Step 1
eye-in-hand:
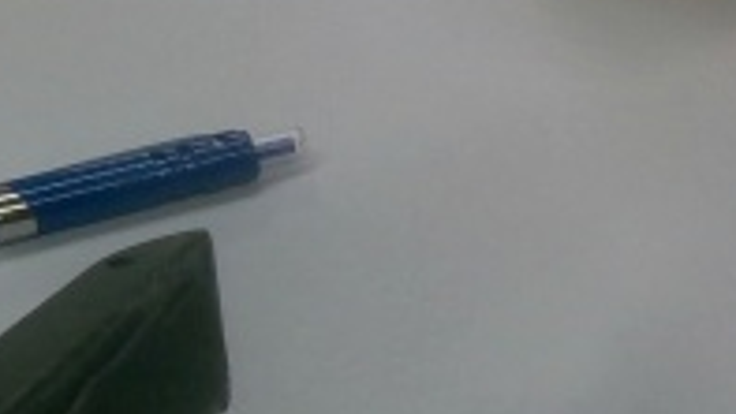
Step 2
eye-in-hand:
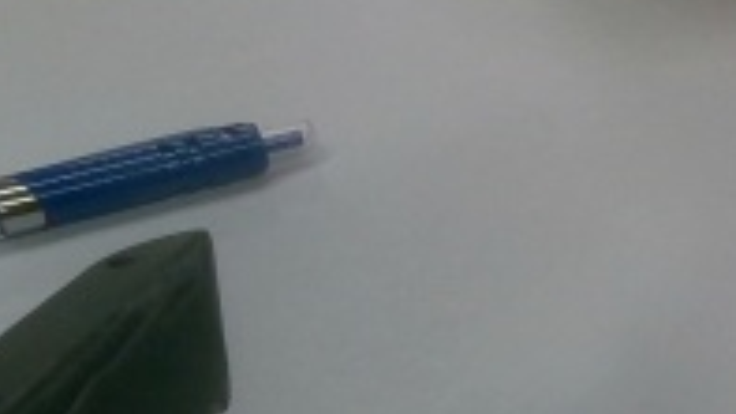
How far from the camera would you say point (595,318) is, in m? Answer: 0.153
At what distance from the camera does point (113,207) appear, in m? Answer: 0.172
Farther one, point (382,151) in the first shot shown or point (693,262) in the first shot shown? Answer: point (382,151) in the first shot shown
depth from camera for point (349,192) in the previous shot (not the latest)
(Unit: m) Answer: 0.180
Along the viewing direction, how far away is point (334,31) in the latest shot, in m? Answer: 0.215
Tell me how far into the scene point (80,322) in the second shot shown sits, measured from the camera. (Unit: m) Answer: 0.077
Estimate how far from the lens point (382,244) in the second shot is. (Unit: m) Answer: 0.168
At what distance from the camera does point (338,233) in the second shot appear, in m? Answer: 0.170
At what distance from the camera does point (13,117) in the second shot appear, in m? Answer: 0.196
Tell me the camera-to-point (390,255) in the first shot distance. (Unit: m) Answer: 0.168
